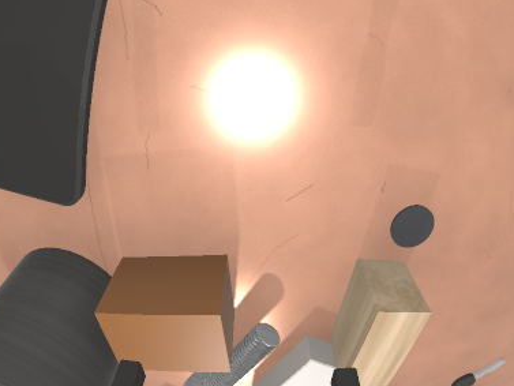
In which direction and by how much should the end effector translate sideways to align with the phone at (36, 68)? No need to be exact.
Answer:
It comes to 8cm to the left.
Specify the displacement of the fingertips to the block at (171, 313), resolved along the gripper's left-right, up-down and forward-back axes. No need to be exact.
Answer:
Move the gripper 3cm to the left, 1cm up and 2cm forward.
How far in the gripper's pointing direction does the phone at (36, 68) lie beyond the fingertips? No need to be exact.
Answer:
The phone at (36, 68): 5cm.
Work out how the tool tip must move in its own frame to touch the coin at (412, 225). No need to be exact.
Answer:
Head 8cm to the right, 3cm up and 6cm forward.
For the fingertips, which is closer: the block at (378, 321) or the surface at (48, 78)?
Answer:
The block at (378, 321) is nearest.
